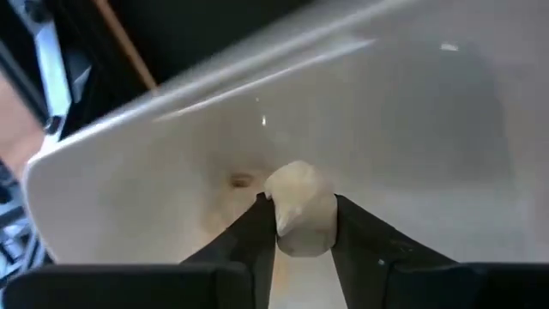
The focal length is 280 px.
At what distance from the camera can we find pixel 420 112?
12.0 centimetres

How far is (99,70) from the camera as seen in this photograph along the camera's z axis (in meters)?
0.150

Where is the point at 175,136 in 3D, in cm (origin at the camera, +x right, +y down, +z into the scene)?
(-5.1, -1.1, 14.0)

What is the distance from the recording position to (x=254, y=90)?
0.141 metres

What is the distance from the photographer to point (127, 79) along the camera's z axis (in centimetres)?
15.6

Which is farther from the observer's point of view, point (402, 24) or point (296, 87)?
point (296, 87)

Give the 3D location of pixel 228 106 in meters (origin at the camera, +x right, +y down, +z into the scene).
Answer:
(-0.025, -0.026, 0.144)

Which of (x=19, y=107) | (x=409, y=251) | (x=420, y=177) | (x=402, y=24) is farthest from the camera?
(x=19, y=107)

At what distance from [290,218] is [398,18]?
0.292 feet

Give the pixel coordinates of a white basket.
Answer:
(154, 163)

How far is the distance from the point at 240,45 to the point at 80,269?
4.90 inches

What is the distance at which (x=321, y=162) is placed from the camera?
0.141 m

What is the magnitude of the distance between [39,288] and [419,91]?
0.130 m

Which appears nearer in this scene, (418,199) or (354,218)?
(354,218)

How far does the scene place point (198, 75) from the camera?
0.149 metres

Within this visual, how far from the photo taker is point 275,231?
9.3cm

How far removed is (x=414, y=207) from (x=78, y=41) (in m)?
0.194

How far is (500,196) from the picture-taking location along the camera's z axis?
124 millimetres
